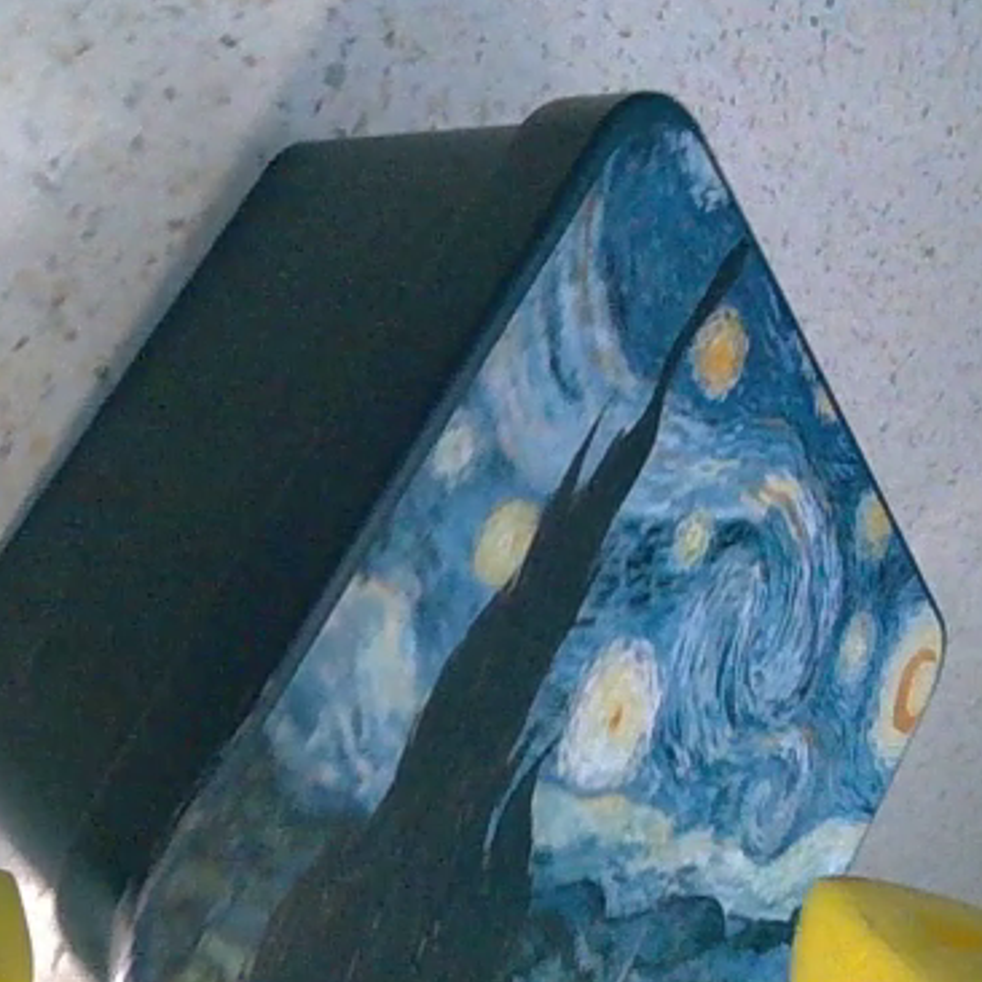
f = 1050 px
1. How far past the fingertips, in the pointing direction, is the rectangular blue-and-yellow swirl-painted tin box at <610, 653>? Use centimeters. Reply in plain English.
In the pointing direction, the distance still to close between the jaws and the rectangular blue-and-yellow swirl-painted tin box at <610, 653> is 5.9 centimeters.
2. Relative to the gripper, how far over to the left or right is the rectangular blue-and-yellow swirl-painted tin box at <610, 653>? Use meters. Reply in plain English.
To be in line with the rectangular blue-and-yellow swirl-painted tin box at <610, 653>, the fingertips should slide 0.028 meters right.
